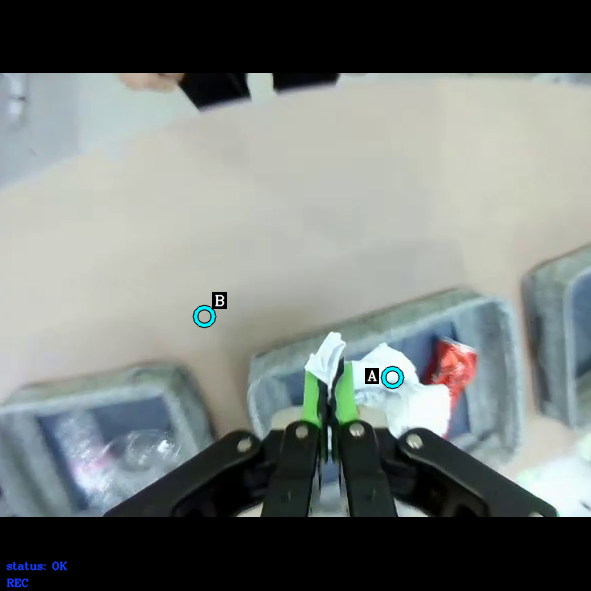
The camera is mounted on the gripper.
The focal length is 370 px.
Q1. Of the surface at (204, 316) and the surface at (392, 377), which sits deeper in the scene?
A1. the surface at (204, 316)

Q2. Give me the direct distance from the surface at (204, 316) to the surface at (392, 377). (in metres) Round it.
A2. 0.29 m

